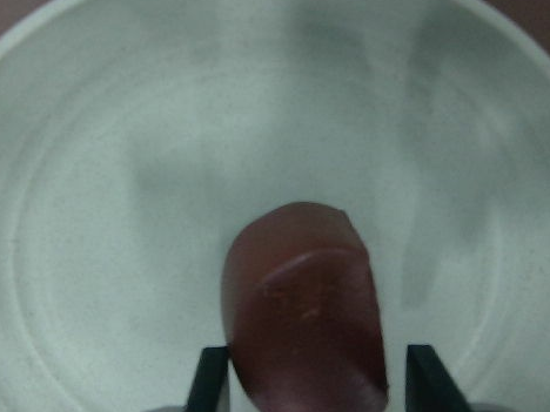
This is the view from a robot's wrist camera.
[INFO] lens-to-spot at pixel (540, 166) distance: 149 mm
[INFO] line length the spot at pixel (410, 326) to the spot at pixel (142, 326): 87 mm
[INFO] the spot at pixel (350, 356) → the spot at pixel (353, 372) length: 5 mm
